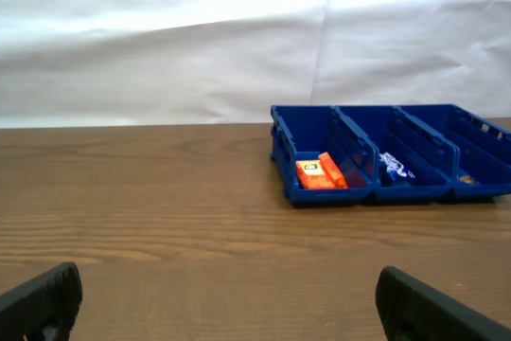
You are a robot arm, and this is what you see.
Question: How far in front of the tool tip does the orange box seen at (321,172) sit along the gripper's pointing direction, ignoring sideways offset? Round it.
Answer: 0.29 m.

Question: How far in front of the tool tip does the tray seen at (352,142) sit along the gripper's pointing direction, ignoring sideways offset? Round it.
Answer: 0.31 m.

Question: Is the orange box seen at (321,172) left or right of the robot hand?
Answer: Right.

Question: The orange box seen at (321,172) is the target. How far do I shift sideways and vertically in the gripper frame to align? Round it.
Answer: Right: 0.11 m and down: 0.11 m.

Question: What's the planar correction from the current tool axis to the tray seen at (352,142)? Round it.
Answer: Right: 0.15 m and down: 0.07 m.

